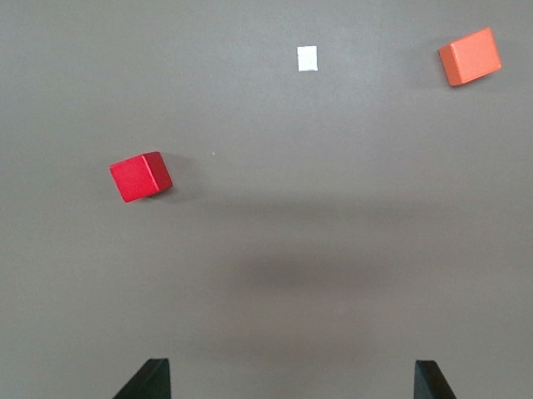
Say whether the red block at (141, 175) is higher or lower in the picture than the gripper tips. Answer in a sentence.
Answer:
The red block at (141, 175) is higher in the picture.
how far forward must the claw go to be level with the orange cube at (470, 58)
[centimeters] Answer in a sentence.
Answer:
In the gripper's forward direction, the gap from the tips to the orange cube at (470, 58) measures 33.4 centimeters.
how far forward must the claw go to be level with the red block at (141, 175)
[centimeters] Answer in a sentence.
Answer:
In the gripper's forward direction, the gap from the tips to the red block at (141, 175) measures 35.2 centimeters.
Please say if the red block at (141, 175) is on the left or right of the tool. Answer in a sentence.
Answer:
With respect to the fingers, the red block at (141, 175) is located on the left.
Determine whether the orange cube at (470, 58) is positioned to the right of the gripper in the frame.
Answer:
Yes
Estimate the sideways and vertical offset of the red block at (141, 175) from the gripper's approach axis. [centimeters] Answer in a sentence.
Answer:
The sideways and vertical offset from the gripper's axis to the red block at (141, 175) is 21.0 centimeters left and 7.8 centimeters up.
